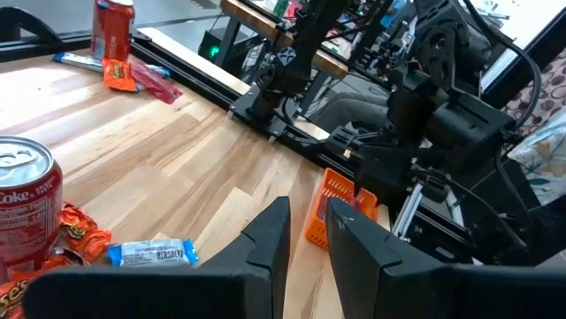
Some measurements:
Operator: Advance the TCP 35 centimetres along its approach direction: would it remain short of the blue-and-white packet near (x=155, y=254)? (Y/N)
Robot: N.
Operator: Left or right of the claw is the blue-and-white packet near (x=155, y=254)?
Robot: Left.
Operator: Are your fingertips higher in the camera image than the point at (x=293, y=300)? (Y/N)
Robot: Y.
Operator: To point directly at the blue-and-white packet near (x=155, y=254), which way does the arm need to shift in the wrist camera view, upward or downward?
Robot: Down.
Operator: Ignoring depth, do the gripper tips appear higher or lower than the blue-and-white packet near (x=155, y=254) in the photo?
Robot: Higher.
